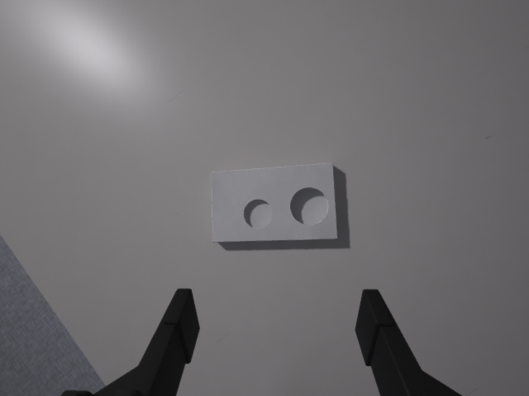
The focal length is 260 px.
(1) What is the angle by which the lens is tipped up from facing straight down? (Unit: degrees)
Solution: 11°
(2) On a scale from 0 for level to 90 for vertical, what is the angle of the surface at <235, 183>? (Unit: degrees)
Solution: 0°
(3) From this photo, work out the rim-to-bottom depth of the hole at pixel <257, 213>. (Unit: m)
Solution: 0.004 metres
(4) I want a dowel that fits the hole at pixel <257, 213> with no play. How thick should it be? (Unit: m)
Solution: 0.023 metres
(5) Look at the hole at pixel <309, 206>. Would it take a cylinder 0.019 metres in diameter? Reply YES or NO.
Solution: YES
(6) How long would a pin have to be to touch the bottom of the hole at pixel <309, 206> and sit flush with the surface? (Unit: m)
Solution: 0.007 metres
